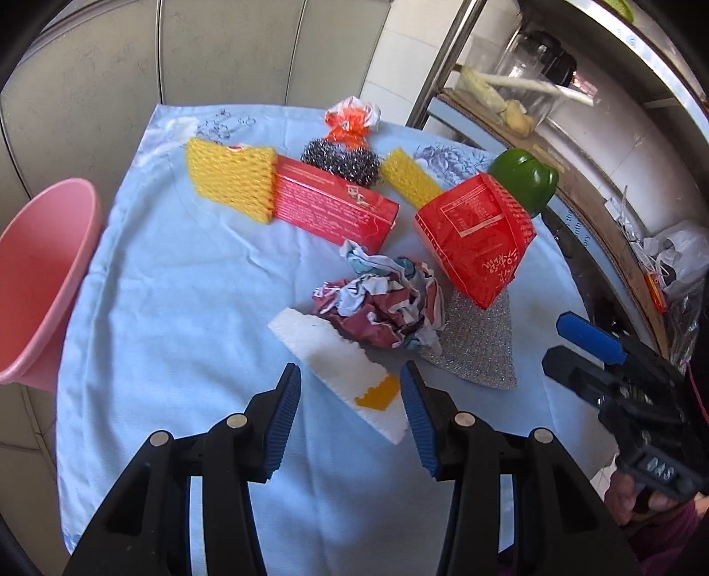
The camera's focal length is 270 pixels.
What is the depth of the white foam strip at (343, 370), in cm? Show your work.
Actual span: about 2.8 cm
Edge pixels: (328, 388), (363, 349)
Span in the image = sqrt((363 - 328)^2 + (388 - 349)^2) = 52 px
Depth = focal length * actual span / span in the image = 270 * 2.8 / 52 = 14.5 cm
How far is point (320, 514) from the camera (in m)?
0.113
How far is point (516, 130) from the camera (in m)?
0.405
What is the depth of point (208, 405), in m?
0.128
